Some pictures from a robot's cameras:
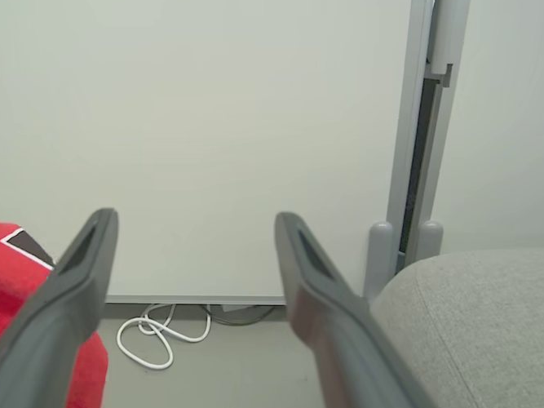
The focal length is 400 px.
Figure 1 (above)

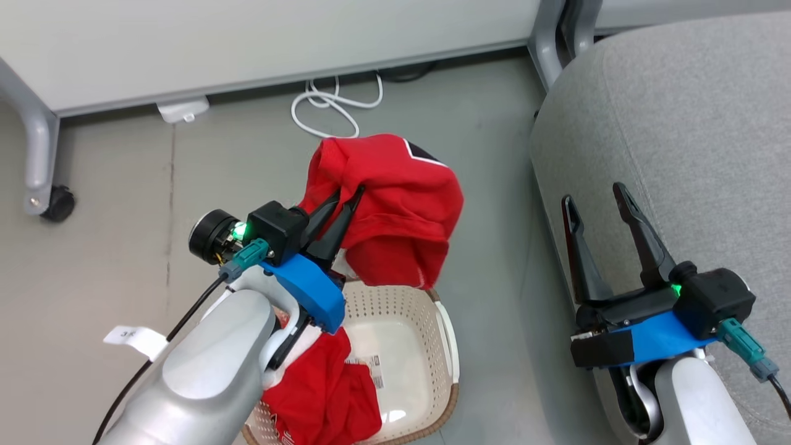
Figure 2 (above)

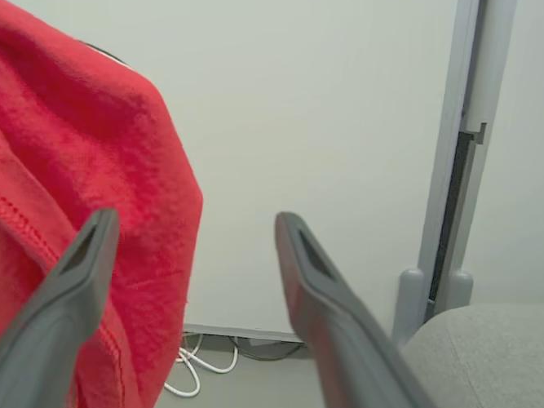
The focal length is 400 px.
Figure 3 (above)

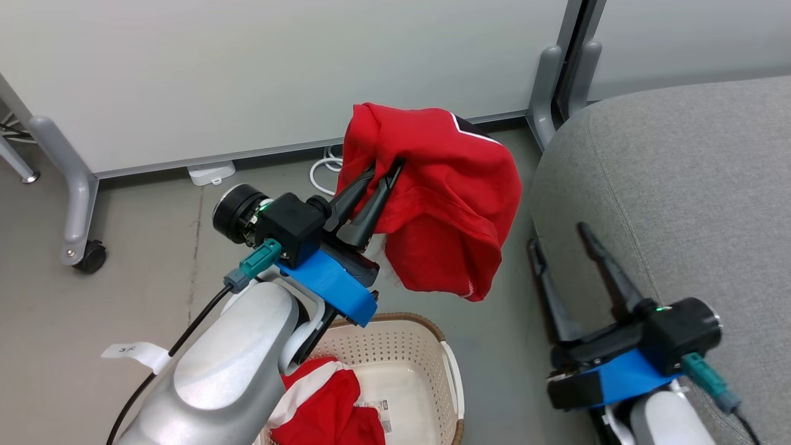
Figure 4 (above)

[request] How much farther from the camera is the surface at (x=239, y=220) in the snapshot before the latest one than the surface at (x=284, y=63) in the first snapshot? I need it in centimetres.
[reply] 13.0 centimetres
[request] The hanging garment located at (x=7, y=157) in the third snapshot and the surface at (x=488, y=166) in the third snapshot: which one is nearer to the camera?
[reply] the hanging garment located at (x=7, y=157) in the third snapshot
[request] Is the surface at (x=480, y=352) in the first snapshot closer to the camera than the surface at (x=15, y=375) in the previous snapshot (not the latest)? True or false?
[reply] false
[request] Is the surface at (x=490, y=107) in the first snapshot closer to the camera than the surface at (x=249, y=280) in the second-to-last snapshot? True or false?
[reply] true
